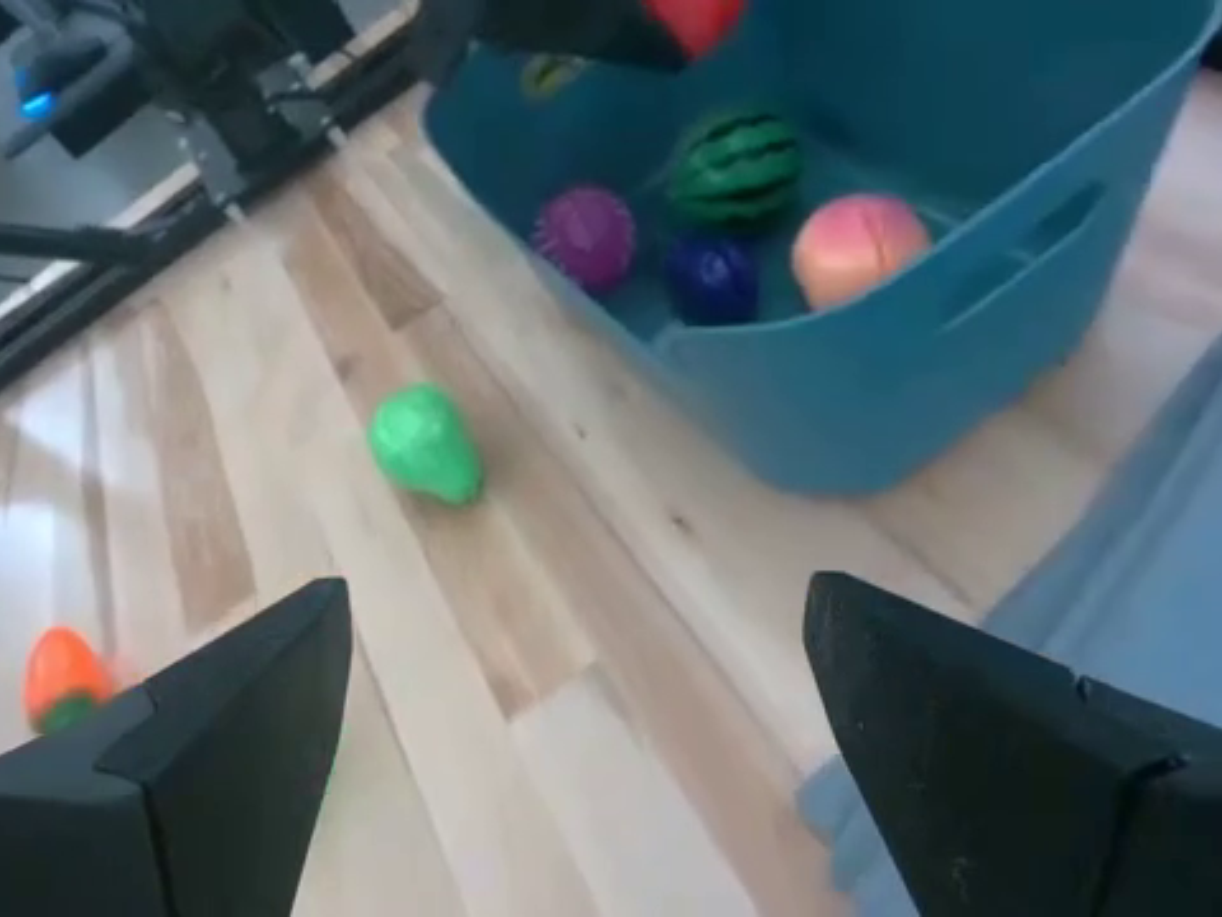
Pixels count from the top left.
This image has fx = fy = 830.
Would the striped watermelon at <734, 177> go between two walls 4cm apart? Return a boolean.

false

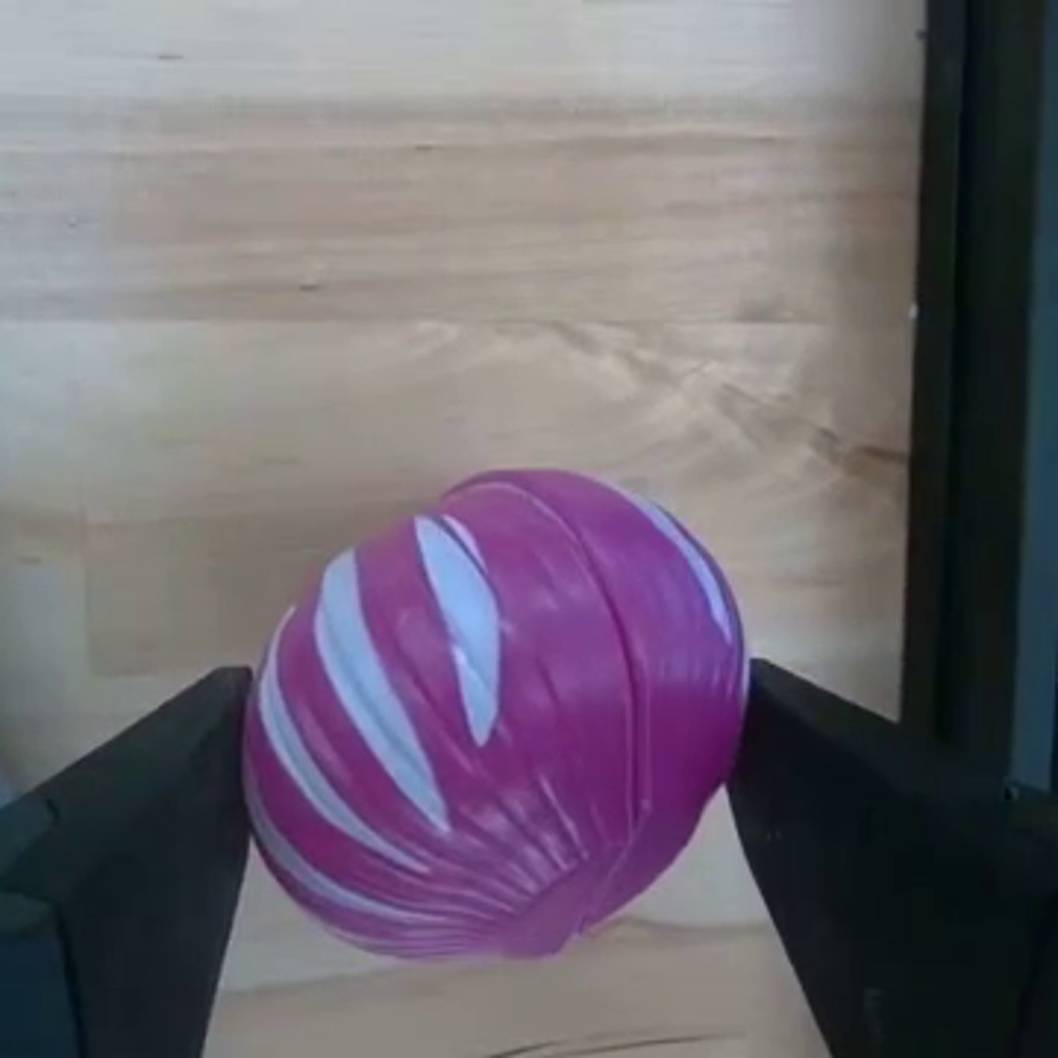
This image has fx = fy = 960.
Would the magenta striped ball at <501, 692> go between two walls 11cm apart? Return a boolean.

true

